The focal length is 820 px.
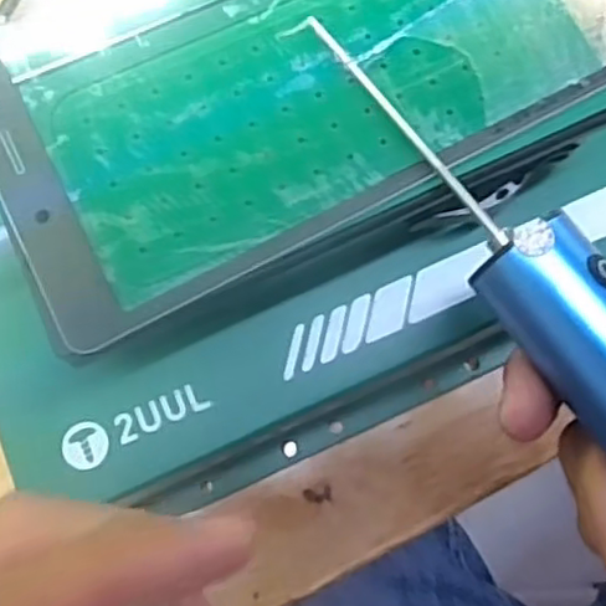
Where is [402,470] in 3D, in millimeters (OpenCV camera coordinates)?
(41, 66, 336)

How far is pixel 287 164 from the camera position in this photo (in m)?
0.220

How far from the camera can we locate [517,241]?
0.632 ft

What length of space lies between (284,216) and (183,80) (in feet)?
0.160

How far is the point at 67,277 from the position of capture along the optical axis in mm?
215

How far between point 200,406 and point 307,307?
4.4 cm

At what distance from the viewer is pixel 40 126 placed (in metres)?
0.223

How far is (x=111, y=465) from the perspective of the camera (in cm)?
25.1

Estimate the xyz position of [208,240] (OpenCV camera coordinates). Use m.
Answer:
(-0.025, -0.017, 0.218)

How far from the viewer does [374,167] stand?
0.219 meters

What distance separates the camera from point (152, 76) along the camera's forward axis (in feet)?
0.738

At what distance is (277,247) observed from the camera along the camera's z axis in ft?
0.715

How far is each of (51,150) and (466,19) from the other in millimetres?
122

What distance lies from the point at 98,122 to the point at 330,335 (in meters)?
0.093

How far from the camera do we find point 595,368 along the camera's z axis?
194mm

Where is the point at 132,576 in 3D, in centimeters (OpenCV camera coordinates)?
(-2.9, 4.6, 14.7)

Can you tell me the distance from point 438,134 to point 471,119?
1.0 centimetres
